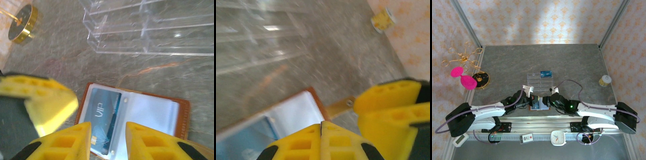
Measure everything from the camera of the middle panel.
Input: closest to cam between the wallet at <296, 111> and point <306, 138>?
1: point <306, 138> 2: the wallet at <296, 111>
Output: 1
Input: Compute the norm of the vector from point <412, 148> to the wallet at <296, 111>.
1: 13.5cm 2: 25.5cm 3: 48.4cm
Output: 1
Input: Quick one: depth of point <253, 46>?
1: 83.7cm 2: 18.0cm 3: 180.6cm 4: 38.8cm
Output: 2
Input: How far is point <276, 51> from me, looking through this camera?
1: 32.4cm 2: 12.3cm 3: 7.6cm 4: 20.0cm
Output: 4
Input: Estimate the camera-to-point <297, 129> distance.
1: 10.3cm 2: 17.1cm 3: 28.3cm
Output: 2
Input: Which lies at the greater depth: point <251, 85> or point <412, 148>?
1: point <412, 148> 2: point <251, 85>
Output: 2
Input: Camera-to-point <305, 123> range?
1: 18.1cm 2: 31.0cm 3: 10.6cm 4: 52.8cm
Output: 1
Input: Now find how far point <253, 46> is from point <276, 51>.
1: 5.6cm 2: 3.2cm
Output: 2
